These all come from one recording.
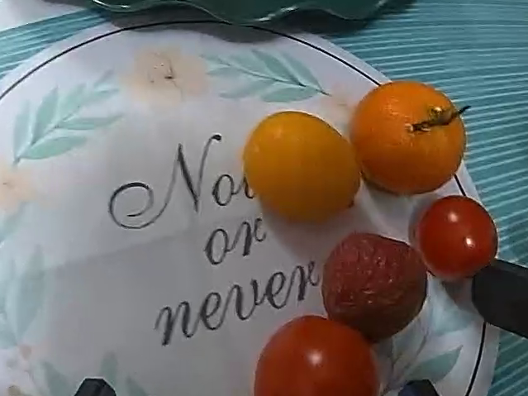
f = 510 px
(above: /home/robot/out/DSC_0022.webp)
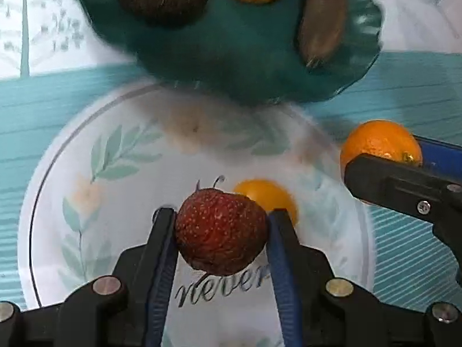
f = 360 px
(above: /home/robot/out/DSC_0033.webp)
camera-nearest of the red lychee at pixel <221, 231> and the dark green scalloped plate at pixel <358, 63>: the red lychee
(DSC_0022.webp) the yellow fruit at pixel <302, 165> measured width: 37 mm
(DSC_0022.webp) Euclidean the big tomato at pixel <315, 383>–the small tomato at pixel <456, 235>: 68 mm
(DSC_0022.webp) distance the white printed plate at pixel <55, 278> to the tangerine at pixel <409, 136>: 116 mm
